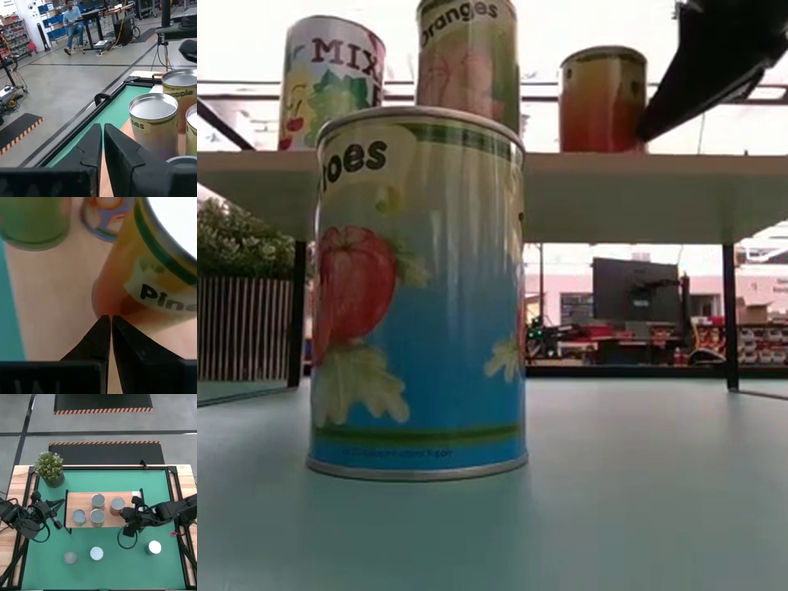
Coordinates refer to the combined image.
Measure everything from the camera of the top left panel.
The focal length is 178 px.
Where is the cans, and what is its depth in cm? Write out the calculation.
Pixel: (154, 118)
Edge pixels: (131, 126), (177, 126)
Apparent size = 177 - 131 = 46 px
Physical size ~ 6.1 cm
Depth = focal length * physical size / apparent size = 178 * 6.1 / 46 = 23.6 cm
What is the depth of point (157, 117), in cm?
22.7
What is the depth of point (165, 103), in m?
0.250
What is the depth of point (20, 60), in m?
6.077
